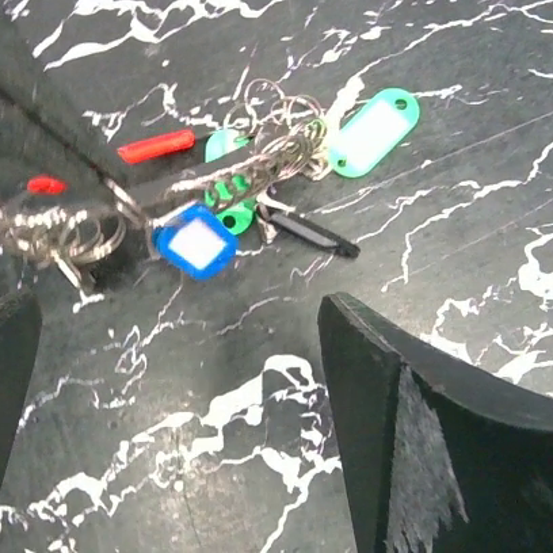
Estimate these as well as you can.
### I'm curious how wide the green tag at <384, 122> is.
Around 0.9 in

